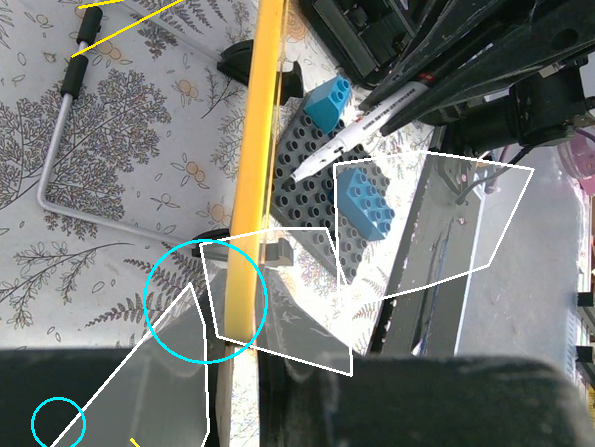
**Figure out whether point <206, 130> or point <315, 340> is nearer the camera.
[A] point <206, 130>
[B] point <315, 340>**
B

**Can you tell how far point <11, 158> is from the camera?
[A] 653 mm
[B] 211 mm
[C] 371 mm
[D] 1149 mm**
B

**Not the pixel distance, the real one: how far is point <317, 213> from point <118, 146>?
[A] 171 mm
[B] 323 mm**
A

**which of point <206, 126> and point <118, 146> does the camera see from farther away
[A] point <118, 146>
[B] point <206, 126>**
B

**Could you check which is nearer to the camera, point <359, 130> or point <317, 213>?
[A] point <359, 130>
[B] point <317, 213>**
A

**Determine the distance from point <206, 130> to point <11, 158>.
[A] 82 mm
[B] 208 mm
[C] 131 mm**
C

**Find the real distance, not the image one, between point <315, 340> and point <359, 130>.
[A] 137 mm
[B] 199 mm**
A

